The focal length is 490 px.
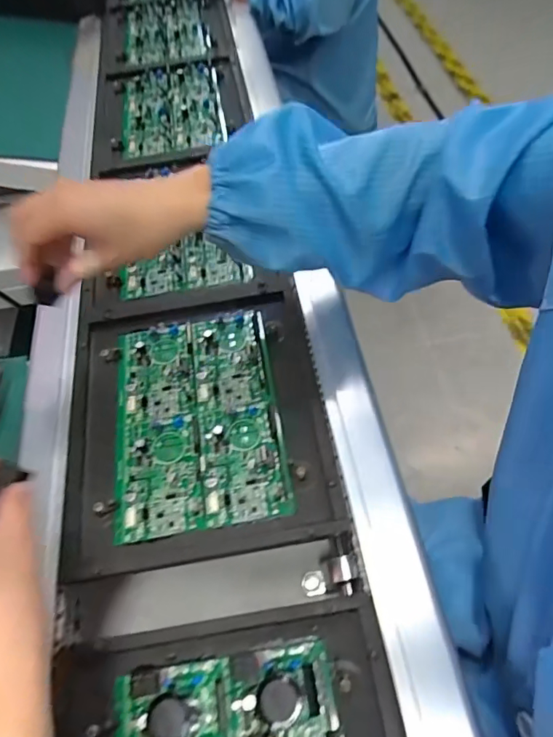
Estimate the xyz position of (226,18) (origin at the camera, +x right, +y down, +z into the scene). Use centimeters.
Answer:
(-9.0, -63.0, 88.2)

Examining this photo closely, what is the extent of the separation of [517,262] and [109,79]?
2.411 feet

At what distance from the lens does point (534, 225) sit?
0.352 metres

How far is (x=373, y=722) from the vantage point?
0.327 meters

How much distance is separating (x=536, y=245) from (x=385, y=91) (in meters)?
2.057

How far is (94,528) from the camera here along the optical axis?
0.412 metres

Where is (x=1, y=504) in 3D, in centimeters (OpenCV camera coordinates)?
(-15.9, 7.8, 28.3)

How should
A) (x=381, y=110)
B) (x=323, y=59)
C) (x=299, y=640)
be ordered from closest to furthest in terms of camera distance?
1. (x=299, y=640)
2. (x=323, y=59)
3. (x=381, y=110)

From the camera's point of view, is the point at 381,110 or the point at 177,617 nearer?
the point at 177,617

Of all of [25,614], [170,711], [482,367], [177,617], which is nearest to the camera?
[25,614]

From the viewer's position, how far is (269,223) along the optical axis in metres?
0.375

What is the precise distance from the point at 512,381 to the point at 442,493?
44.6 cm

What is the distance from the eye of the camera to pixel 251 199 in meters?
0.367

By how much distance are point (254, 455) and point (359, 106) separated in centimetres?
113.4

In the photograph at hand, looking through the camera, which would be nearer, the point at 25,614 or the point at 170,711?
the point at 25,614

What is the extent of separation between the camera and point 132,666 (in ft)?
1.177

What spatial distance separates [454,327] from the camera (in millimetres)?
1294

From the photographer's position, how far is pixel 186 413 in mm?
465

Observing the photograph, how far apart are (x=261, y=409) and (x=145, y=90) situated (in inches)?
24.03

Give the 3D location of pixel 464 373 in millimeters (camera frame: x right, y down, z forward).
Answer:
(512, 15, 1336)

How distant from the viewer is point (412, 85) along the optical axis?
204.3cm

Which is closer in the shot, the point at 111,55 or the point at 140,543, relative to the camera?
the point at 140,543

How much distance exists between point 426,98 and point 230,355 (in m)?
2.024
